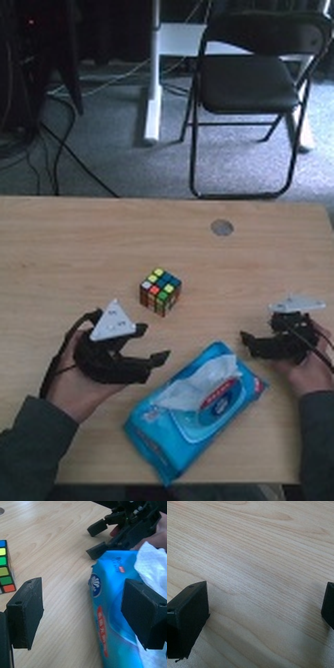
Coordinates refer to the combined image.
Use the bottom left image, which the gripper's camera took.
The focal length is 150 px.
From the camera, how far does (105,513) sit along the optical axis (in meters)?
0.43

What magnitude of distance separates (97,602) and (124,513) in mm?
186

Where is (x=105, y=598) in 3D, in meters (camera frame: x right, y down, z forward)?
(0.025, 0.017, 0.181)

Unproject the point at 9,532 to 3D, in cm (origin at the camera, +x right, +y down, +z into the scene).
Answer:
(-16.2, -11.5, 31.4)

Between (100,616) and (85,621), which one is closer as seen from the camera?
(100,616)

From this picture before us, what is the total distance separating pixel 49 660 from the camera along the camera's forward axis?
17.3cm

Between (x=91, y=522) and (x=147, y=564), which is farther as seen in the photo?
(x=91, y=522)

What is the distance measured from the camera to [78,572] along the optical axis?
27.2cm

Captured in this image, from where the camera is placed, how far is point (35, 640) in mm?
185

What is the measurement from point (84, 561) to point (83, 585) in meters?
0.06

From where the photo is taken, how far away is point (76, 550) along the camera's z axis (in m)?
0.31

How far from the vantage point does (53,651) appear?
0.18 m

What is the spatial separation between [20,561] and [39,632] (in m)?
0.14

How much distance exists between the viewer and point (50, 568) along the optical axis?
0.876 ft

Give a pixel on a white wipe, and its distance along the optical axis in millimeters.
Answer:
[157,569], 174 millimeters

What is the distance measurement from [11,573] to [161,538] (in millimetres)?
244

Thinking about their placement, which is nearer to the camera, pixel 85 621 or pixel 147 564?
pixel 147 564

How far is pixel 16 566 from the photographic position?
0.26 metres
